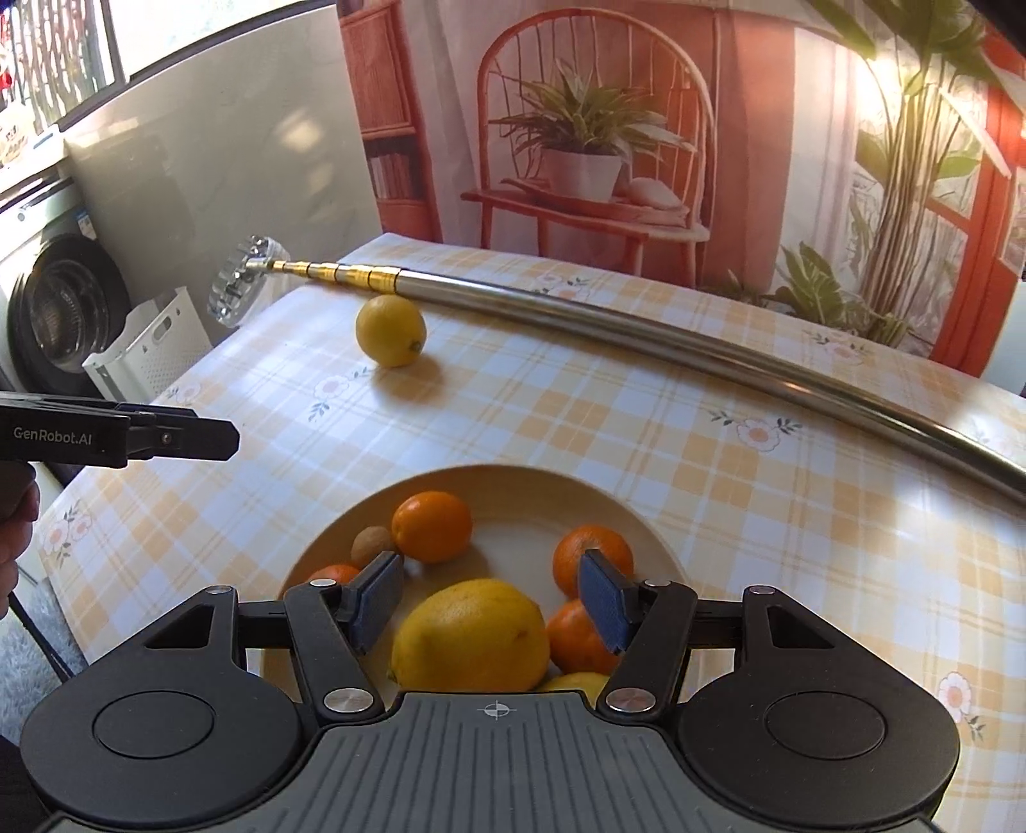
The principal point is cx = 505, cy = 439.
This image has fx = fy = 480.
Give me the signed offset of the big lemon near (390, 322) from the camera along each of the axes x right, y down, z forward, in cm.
[-7.6, -9.5, 35.1]
